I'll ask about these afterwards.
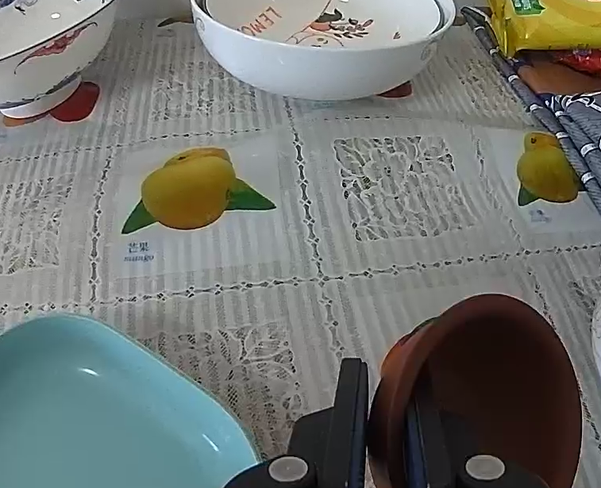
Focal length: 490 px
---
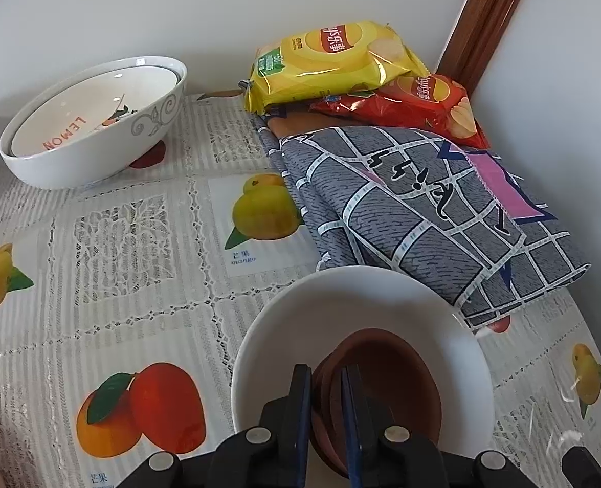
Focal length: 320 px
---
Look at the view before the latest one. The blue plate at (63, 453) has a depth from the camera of 183 millimeters.
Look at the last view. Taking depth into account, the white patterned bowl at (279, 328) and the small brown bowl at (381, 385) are 52 millimeters apart.
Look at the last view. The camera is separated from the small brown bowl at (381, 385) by 124 millimeters.
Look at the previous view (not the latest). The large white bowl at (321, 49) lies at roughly 269 millimeters from the camera.
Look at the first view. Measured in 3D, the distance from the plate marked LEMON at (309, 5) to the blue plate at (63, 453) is 385 millimeters.
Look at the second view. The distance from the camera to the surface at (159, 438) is 134 millimeters.
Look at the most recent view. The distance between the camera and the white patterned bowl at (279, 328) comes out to 131 millimeters.
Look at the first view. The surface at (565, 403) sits 112 millimeters from the camera.
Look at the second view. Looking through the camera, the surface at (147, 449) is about 129 millimeters away.
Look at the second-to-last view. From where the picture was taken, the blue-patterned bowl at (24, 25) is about 351 millimeters away.
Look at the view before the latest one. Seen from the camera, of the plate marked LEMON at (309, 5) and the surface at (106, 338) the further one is the plate marked LEMON at (309, 5).
